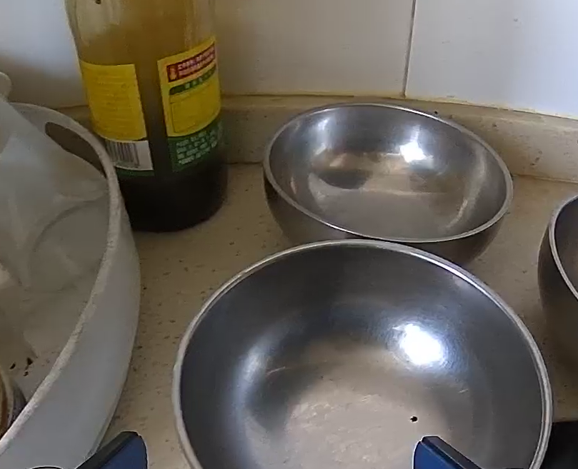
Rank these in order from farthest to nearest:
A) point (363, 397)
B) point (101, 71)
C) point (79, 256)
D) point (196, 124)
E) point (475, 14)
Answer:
point (475, 14) > point (196, 124) > point (101, 71) > point (79, 256) > point (363, 397)

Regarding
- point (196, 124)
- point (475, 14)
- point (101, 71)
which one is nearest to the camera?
point (101, 71)

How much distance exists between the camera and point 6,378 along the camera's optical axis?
0.509 ft

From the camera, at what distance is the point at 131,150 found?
243mm

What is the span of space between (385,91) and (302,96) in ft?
0.16

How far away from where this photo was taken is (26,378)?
18.7 cm

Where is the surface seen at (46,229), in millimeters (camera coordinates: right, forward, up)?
(-96, 199, 5)

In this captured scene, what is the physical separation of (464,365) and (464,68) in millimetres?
201

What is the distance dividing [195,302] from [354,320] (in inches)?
3.47

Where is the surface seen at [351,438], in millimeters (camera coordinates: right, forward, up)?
(20, 158, -63)

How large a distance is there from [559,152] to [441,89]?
3.47 inches

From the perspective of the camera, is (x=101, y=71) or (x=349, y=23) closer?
(x=101, y=71)

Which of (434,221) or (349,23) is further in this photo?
(349,23)

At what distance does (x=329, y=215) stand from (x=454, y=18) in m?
0.14

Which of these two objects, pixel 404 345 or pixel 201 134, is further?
pixel 201 134

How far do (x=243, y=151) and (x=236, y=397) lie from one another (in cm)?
19.2

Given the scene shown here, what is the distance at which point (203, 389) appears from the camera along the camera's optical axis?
15.0 centimetres

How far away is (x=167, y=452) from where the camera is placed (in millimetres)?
184

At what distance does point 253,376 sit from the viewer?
0.534ft

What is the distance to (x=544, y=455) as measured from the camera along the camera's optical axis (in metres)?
0.13

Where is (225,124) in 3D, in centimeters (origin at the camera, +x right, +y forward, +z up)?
(-3.7, 30.9, 6.5)

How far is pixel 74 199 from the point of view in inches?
8.15

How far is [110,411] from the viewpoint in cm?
18.0
